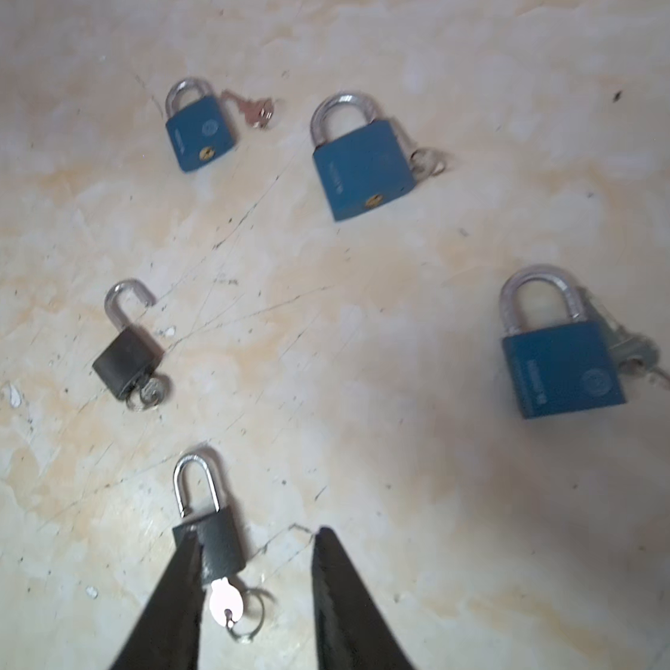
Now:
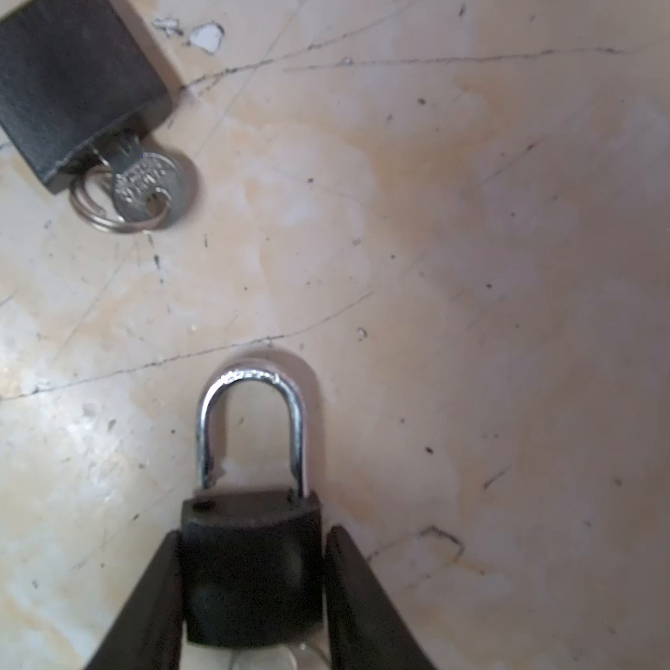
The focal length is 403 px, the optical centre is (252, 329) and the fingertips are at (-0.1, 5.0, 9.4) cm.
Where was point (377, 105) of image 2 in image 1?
[234, 337]
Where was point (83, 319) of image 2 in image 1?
[136, 447]
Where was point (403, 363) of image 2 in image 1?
[263, 442]
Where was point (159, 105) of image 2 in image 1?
[155, 361]
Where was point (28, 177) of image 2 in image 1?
[114, 397]
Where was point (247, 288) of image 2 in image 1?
[194, 421]
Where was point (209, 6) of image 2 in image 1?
[170, 321]
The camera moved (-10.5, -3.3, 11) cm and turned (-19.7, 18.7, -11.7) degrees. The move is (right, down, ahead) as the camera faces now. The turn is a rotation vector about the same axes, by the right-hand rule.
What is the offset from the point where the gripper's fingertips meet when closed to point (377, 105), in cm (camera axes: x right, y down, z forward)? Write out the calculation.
Same point in image 1: (234, 337)
Lens distortion: small
With the camera's turn undone = (234, 337) rotated by (19.7, -18.7, 11.7) degrees = (104, 169)
Parallax in x = 104 - 377 = -273 px
Pixels from centre = 104 - 252 = -148 px
Depth = (focal length * move right - pixels from centre * move ahead) / parallax = (403 * (-10.5) - (-148) * 11) / (-273) = (-4231.5 - (-1628)) / (-273) = -2603.5 / (-273) = 9.5 cm
Right of the camera: about 3.0 cm
Down from the camera: about -5.0 cm
From the fingertips = (right, down, depth) - fingertips = (3.0, -5.0, 9.5) - (-0.1, 5.0, 9.4) = (3.1, -10.0, 0.1) cm
Between the fingers? no
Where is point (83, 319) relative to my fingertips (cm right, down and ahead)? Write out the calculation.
Same point in image 1: (136, 447)
Lens distortion: small
With the camera's turn undone = (136, 447) rotated by (19.7, -18.7, 11.7) degrees = (-32, 268)
Parallax in x = -32 - 83 = -115 px
Pixels from centre = -32 - 252 = -284 px
Depth = (focal length * move right - pixels from centre * move ahead) / parallax = (403 * (-10.5) - (-284) * 11) / (-115) = (-4231.5 - (-3124)) / (-115) = -1107.5 / (-115) = 9.6 cm
Right of the camera = (x - centre x) * depth / focal length = (83 - 252) * 9.6 / 403 = -4.0 cm
Down from the camera = (y - centre y) * depth / focal length = (319 - 329) * 9.6 / 403 = -0.2 cm
From the fingertips = (right, down, depth) - fingertips = (-4.0, -0.2, 9.6) - (-0.1, 5.0, 9.4) = (-3.9, -5.2, 0.2) cm
Between the fingers? no
